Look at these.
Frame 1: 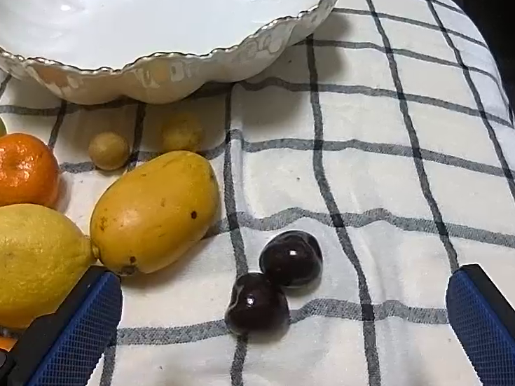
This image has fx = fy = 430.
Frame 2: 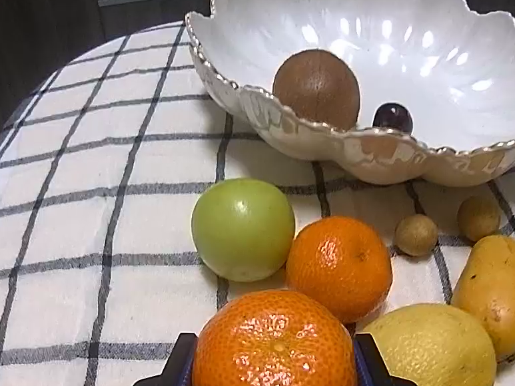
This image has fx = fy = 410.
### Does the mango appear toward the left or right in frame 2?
right

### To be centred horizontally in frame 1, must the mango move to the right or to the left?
right

